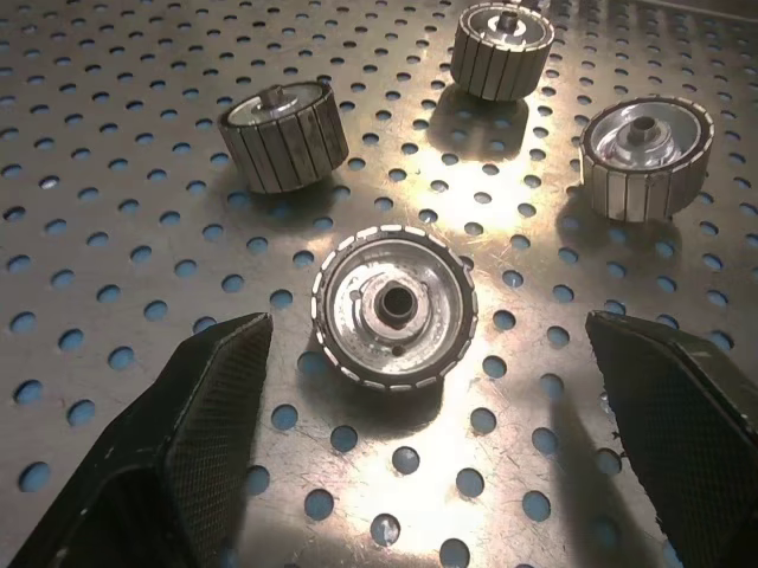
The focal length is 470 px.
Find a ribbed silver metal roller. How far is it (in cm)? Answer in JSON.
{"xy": [282, 135], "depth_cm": 13.1}
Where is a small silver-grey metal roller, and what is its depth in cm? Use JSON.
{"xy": [503, 40], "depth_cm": 17.6}
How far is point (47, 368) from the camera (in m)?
0.12
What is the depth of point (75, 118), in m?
0.18
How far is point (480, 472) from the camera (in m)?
0.11
